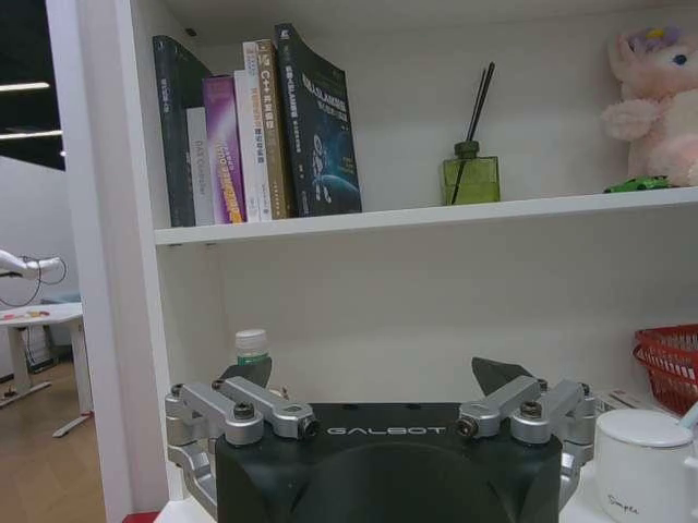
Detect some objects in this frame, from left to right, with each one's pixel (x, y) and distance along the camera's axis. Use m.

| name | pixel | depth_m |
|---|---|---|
| white table | [14, 320] | 2.788 |
| dark blue book | [179, 74] | 0.578 |
| white book | [195, 117] | 0.587 |
| purple book | [218, 92] | 0.573 |
| white book | [243, 102] | 0.568 |
| white book | [250, 49] | 0.475 |
| plastic bottle | [251, 344] | 0.555 |
| brown book | [281, 191] | 0.557 |
| dark blue book | [321, 150] | 0.614 |
| green reed diffuser bottle | [468, 178] | 0.712 |
| green toy car | [641, 183] | 0.565 |
| white mug | [646, 462] | 0.415 |
| pink plush toy | [657, 70] | 0.649 |
| red plastic basket | [670, 354] | 0.645 |

